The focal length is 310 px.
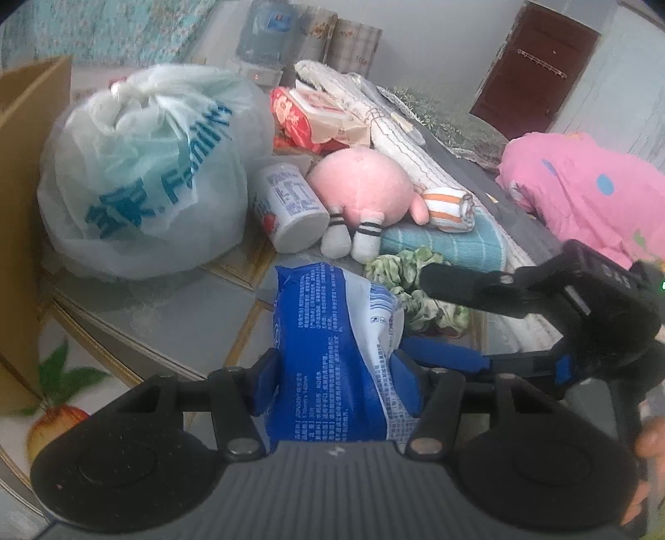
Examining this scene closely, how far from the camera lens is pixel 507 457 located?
0.170ft

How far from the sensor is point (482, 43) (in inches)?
70.36

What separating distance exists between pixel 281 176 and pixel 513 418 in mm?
227

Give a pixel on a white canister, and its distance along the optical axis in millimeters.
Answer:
[290, 207], 222 millimeters

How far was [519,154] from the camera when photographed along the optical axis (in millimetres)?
556

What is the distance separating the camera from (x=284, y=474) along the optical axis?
0.172ft

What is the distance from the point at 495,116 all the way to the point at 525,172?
2351 mm

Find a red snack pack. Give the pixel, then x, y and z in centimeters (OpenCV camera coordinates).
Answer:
[315, 116], at (-2.7, -23.5, 38.4)

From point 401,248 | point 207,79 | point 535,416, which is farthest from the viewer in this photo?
point 401,248

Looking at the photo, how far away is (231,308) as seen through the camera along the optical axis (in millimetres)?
200

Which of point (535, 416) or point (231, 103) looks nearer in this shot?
point (535, 416)

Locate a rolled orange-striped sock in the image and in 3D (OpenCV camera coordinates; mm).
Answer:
[450, 207], at (104, -71, 261)

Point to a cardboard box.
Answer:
(20, 207)

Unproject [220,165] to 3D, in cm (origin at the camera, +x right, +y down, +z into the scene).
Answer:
(-7.3, -7.7, 17.8)

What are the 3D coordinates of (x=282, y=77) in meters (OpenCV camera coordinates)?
(-0.291, -1.152, 1.415)

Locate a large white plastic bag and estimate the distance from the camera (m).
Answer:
[153, 175], 0.151 m

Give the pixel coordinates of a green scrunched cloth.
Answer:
[415,283]

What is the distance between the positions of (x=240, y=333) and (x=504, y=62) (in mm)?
3075

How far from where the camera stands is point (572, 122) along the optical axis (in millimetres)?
1668

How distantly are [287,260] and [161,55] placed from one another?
1.72 meters

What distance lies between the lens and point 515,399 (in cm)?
8.1

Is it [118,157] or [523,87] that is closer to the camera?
[118,157]

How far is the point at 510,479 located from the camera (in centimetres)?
4.5
